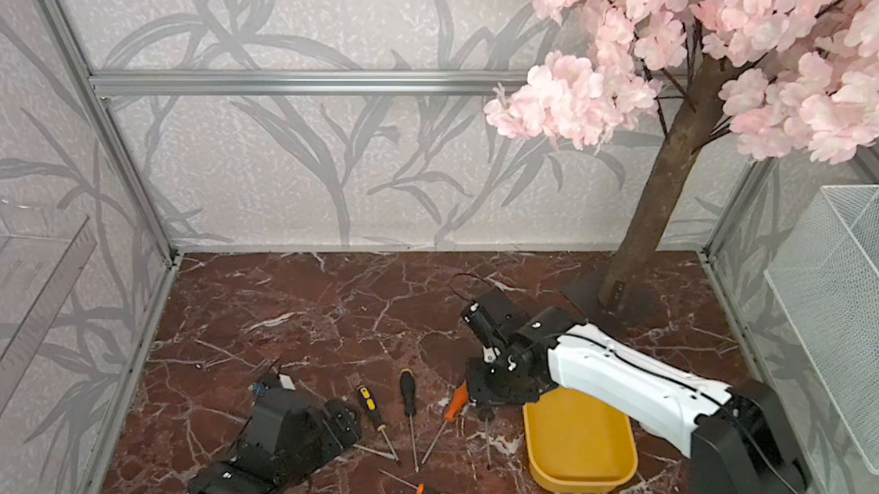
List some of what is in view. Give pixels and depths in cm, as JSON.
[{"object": "black yellow handle screwdriver", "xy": [366, 393], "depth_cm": 98.4}]
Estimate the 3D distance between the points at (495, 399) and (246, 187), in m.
0.673
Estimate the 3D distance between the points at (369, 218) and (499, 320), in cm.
57.4
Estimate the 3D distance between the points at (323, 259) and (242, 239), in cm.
19.2
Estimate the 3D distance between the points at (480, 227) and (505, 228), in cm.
5.4
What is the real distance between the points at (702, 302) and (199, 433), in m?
0.974
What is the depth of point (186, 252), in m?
1.243
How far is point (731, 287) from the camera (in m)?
1.220
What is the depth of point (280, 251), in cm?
123.8
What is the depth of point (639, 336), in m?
1.092
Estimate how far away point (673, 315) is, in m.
1.124
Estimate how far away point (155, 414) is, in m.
0.982
